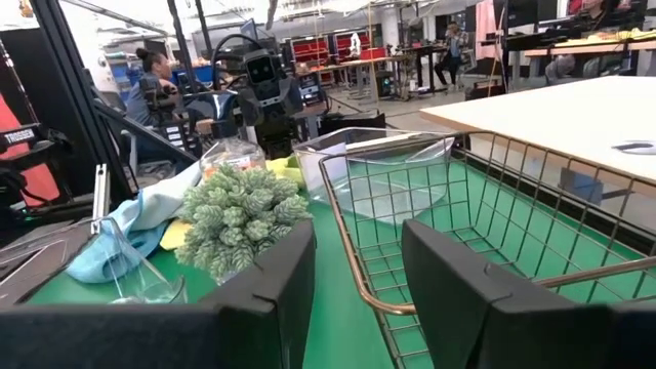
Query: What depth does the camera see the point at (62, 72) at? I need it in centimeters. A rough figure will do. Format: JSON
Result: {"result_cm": 66}
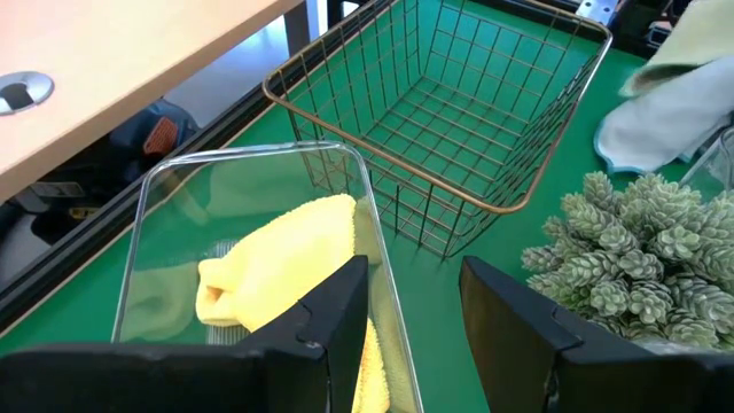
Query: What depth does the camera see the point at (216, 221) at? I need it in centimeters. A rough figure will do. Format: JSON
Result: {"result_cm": 34}
